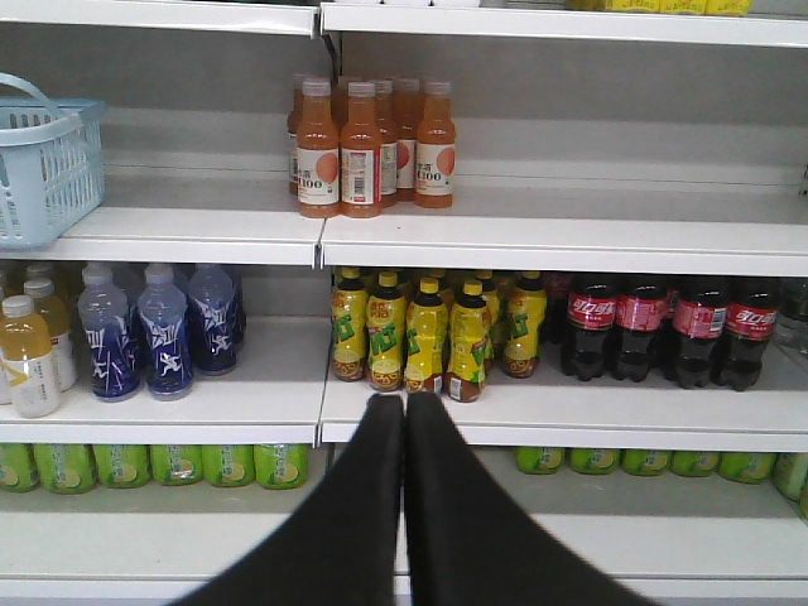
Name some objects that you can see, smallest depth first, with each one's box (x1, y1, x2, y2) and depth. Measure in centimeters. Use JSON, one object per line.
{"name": "light blue plastic basket", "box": [0, 72, 105, 249], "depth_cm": 78.5}
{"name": "orange sauce bottle", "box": [297, 78, 340, 218], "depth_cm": 91.4}
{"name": "white capped juice bottle", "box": [0, 295, 61, 418], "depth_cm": 91.9}
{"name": "orange sauce bottle", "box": [340, 82, 383, 218], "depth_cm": 92.2}
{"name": "blue bottle", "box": [77, 264, 140, 401], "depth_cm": 95.3}
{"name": "blue bottle", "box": [138, 263, 193, 400], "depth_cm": 96.1}
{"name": "orange sauce bottle", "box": [415, 81, 456, 208], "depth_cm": 99.1}
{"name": "orange sauce bottle", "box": [393, 78, 420, 201], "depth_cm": 100.9}
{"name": "blue bottle", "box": [188, 264, 236, 375], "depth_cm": 103.6}
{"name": "green can", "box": [33, 444, 96, 494], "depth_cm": 113.7}
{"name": "green can", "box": [93, 444, 150, 489], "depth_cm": 115.8}
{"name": "green can", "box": [150, 444, 203, 486], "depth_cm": 117.1}
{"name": "green can", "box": [254, 444, 309, 490], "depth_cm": 117.2}
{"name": "green can", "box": [202, 444, 255, 487], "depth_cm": 117.3}
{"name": "green can", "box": [718, 452, 776, 484], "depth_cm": 121.8}
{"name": "green can", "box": [569, 448, 620, 475], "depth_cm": 123.1}
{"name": "green can", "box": [621, 449, 670, 476], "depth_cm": 123.2}
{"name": "green can", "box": [515, 446, 566, 475], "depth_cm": 123.8}
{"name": "green can", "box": [670, 451, 721, 477], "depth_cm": 124.3}

